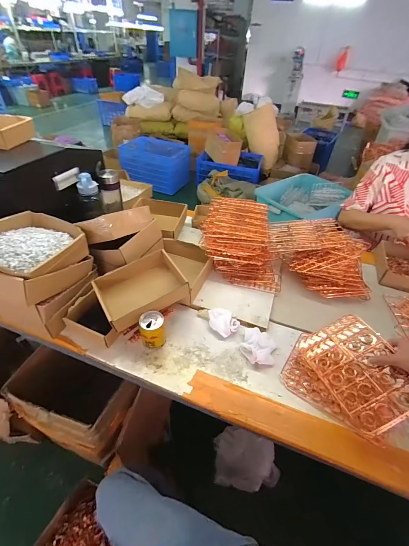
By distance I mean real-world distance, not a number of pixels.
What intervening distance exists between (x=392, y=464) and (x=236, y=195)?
189.5 cm

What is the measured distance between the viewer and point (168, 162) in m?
2.278

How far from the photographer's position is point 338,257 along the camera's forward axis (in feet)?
2.530

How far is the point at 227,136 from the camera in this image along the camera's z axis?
223.1 centimetres

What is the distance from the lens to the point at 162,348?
2.184ft

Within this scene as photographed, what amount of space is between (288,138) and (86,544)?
2.782 metres

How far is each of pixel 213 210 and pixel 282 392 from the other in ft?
1.888

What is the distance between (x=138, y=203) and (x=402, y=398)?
3.220 feet

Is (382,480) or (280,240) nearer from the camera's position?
(382,480)

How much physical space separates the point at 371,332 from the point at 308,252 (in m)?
0.313

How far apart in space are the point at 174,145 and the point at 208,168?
66.5 cm

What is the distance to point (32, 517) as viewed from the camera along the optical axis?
0.985 metres

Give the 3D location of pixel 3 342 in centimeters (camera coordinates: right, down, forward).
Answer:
(-79.1, 27.2, 101.2)

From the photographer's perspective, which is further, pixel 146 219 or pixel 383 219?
pixel 383 219

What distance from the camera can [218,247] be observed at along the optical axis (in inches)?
31.36

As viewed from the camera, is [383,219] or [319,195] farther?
[319,195]

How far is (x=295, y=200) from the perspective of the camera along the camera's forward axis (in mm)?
1901

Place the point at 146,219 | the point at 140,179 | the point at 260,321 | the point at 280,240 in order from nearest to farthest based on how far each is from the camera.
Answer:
1. the point at 260,321
2. the point at 146,219
3. the point at 280,240
4. the point at 140,179

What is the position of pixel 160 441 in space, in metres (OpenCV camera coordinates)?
(-0.178, 0.677, 1.037)

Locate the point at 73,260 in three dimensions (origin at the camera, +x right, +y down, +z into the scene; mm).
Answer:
(-334, -33, 655)

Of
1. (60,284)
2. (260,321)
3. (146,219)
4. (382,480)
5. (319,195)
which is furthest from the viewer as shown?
(319,195)

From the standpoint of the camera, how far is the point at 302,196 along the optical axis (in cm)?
188.3

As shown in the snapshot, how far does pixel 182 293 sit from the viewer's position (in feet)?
2.208
